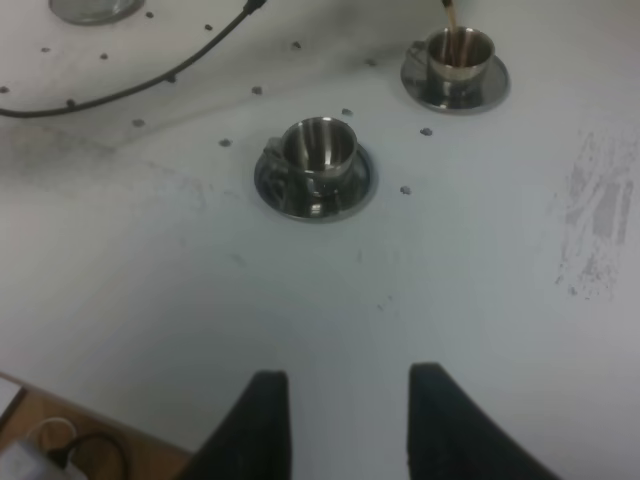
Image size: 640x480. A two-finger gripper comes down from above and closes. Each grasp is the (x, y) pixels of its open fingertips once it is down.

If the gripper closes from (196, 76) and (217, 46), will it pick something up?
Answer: Yes

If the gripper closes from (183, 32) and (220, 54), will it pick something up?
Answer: No

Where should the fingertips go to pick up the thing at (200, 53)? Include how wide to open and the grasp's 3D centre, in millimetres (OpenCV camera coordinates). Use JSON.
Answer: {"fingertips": [[194, 51], [208, 67]], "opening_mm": 30, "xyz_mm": [-109, -174, 569]}

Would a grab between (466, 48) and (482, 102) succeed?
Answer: Yes

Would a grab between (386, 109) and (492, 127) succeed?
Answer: No

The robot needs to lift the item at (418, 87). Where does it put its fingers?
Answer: [[394, 82], [497, 97]]

